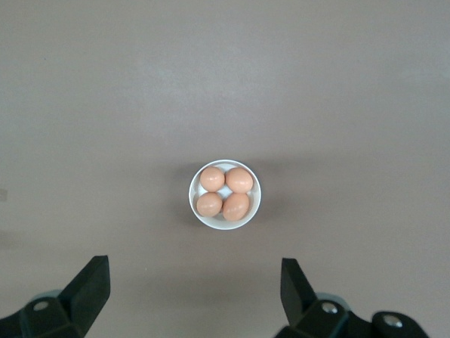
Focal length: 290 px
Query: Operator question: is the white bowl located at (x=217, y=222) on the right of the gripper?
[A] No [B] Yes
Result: [B]
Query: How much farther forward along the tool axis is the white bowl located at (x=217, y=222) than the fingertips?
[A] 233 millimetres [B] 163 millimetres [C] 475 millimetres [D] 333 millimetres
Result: [D]
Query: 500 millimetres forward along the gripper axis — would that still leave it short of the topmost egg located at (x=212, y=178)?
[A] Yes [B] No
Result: [B]
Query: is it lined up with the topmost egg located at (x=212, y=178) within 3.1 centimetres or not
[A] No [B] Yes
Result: [B]
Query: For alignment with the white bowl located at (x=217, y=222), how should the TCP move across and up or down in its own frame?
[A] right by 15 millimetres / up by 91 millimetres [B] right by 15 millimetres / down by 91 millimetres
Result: [B]
